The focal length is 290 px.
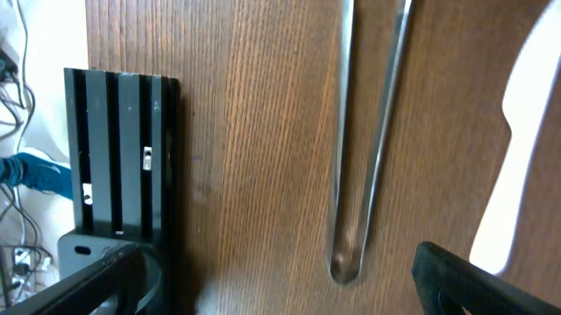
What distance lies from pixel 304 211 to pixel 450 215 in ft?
0.315

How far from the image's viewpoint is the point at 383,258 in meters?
0.195

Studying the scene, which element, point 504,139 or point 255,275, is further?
point 255,275

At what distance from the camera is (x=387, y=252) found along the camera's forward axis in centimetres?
19.4

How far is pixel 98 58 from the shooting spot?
0.180m

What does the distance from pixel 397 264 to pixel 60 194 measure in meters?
0.240

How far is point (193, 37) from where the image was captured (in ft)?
0.571

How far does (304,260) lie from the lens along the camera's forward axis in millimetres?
199

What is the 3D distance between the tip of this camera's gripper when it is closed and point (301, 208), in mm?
97

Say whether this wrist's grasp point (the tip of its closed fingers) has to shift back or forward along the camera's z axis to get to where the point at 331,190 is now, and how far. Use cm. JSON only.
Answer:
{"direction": "forward", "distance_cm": 9.2}

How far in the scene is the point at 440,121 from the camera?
0.174m

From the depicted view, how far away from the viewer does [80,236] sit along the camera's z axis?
17.2cm

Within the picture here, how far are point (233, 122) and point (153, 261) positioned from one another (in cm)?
9.7

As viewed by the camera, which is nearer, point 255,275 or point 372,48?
point 372,48

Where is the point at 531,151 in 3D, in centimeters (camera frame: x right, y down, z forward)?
(15.4, -0.4, 17.3)

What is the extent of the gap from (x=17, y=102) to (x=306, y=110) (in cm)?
19.1

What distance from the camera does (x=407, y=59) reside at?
0.168m

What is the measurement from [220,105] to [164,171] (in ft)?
0.178

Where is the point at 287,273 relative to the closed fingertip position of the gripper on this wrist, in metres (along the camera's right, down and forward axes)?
(0.005, 0.049, 0.107)

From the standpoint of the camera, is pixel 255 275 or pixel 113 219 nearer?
pixel 113 219

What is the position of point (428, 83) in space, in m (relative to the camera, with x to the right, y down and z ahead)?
(0.088, -0.045, 0.170)

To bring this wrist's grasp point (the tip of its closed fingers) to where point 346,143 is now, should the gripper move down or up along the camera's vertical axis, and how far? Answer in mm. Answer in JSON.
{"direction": "up", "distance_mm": 43}

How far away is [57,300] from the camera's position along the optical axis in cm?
6.0

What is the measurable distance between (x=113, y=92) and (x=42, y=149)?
7.6 cm

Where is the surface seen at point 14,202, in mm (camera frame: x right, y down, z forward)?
(-190, 32, 200)
